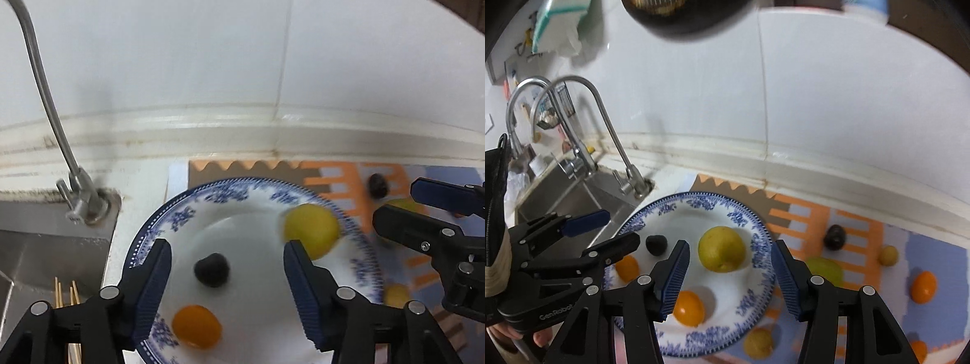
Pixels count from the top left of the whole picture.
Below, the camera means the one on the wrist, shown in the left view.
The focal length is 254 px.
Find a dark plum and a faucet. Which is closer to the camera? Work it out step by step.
Dark plum: at (212, 269), depth ≈ 18.1 cm
Faucet: at (45, 98), depth ≈ 15.9 cm
Comparison: 15.9 < 18.1
Closer to the camera: faucet
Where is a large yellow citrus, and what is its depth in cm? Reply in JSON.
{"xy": [310, 231], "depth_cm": 18.3}
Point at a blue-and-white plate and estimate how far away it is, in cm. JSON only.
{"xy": [189, 213], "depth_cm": 23.5}
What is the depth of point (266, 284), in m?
0.192
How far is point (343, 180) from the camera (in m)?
0.283
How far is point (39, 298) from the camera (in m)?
0.185
